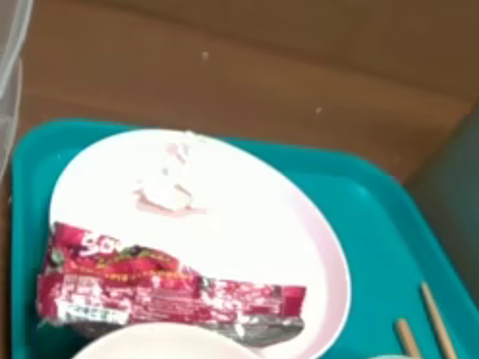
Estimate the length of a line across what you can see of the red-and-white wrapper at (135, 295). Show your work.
Actual size ≈ 12.9 cm
Edges: (43, 271), (293, 336)
Size in the image = √((293 - 43)² + (336 - 271)²) = 258 px
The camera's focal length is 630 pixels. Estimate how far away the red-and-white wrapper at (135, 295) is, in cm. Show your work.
Distance from the camera = focal length · actual size / size in the image = 630 · 12.9 / 258 = 31.5 cm
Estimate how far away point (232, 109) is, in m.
0.532
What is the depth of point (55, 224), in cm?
31.3
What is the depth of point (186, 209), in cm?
40.5
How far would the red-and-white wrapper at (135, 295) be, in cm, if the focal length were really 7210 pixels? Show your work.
Distance from the camera = focal length · actual size / size in the image = 7210 · 12.9 / 258 = 360.5 cm
